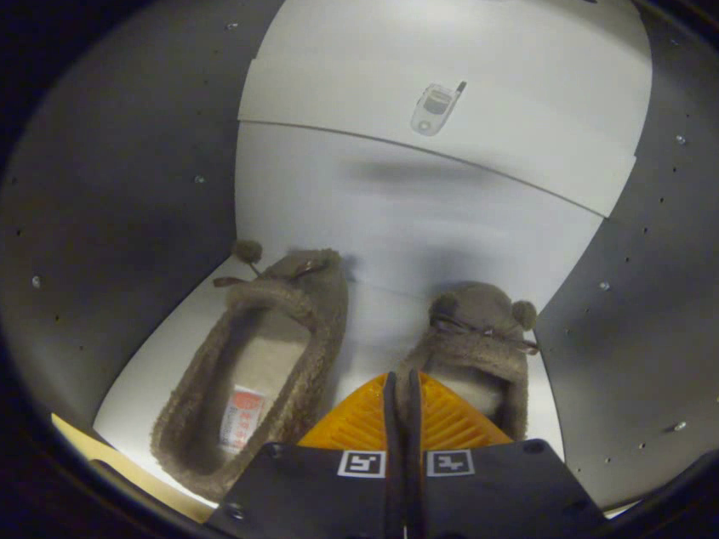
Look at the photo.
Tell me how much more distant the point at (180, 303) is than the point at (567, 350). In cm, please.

3.8 cm.

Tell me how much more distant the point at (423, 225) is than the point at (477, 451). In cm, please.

16.5 cm.

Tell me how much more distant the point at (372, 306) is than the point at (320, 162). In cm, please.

3.5 cm.

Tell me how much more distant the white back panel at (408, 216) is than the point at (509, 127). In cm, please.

6.8 cm.

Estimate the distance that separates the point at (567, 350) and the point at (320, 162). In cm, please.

28.0 cm.

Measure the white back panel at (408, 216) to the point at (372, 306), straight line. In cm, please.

9.7 cm.

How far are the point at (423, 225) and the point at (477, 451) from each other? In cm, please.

19.8 cm.

